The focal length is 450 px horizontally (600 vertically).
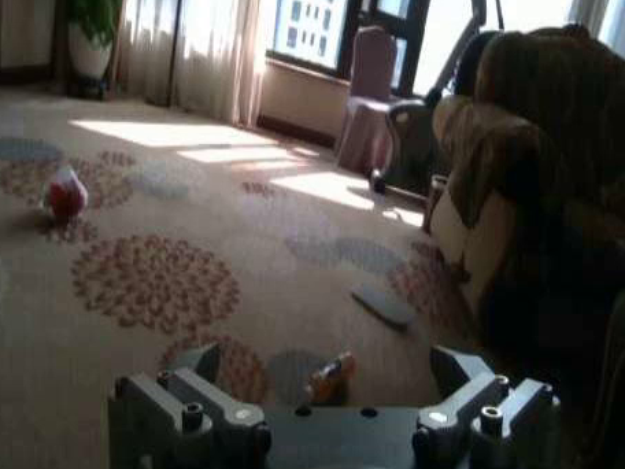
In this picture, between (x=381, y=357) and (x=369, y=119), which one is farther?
(x=369, y=119)

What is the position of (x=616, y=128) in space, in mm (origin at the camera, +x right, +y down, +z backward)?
(1461, -384, -2156)

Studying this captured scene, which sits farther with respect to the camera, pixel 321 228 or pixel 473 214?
pixel 321 228

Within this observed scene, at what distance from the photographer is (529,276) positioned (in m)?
1.668

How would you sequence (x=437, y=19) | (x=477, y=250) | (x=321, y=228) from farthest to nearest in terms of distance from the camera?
1. (x=437, y=19)
2. (x=321, y=228)
3. (x=477, y=250)

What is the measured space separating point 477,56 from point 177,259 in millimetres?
1654

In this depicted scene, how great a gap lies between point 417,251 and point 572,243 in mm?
909

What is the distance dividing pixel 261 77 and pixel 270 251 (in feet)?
7.709

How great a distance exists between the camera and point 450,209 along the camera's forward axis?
2282mm

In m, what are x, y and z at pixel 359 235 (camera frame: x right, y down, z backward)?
(0.257, 0.001, -2.452)

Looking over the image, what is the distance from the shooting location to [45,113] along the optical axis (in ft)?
9.235

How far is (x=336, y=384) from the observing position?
1275mm

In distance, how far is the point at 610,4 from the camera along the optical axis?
386.6cm

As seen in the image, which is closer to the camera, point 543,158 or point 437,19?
point 543,158

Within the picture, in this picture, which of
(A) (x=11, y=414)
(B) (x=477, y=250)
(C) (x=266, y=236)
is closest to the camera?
(A) (x=11, y=414)

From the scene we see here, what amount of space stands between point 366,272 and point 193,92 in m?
2.604

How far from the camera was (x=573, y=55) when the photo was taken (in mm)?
2129

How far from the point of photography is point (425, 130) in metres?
3.305

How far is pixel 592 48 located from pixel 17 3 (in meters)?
3.675

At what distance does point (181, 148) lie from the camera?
2.924 m

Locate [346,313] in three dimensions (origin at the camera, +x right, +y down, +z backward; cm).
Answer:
(12.7, 22.3, -171.1)

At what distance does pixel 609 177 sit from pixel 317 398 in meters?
1.783

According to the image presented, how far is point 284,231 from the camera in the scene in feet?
7.306
